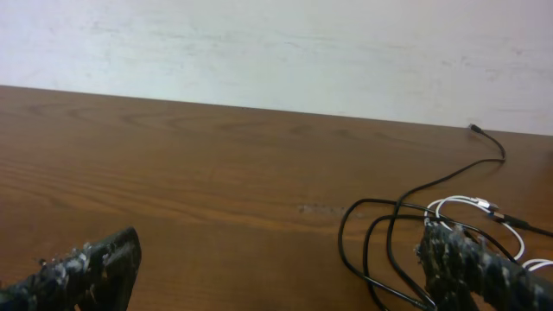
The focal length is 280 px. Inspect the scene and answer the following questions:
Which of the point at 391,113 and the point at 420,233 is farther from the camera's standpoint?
the point at 391,113

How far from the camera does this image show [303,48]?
536 millimetres

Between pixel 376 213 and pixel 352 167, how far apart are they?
10.5 centimetres

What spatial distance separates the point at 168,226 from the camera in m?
0.317

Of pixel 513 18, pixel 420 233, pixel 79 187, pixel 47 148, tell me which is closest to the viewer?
pixel 420 233

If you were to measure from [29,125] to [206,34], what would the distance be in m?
0.353

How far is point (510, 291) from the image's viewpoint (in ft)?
0.198

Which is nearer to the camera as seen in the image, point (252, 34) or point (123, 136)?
point (123, 136)

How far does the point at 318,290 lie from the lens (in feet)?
0.860

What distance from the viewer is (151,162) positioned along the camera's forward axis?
16.52 inches

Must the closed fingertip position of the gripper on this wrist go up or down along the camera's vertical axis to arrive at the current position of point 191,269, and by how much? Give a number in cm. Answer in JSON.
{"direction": "down", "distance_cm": 7.8}

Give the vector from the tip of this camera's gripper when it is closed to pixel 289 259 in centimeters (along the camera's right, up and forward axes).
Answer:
(1.7, -7.4, 19.5)

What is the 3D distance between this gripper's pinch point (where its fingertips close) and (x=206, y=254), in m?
0.217

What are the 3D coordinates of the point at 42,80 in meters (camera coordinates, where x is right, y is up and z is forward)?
(-0.515, 0.164, 0.617)

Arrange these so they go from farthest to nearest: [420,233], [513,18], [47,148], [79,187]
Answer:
[513,18] > [47,148] > [79,187] > [420,233]

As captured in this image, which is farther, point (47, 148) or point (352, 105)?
point (352, 105)

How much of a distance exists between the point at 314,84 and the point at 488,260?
1.741 feet

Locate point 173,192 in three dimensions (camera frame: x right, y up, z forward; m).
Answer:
(-0.132, -0.050, 0.368)

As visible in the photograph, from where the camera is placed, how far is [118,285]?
83 mm

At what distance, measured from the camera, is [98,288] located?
7.4 centimetres

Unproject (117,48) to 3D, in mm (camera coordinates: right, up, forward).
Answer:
(-318, 214, 563)

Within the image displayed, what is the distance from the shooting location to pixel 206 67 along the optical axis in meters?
0.567

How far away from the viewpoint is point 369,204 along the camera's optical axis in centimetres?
37.2

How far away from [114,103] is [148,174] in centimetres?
29.0

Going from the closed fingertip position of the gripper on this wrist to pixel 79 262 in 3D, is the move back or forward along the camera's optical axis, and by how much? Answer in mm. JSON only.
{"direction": "back", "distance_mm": 24}

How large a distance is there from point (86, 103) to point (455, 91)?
2.503ft

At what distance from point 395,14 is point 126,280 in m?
0.570
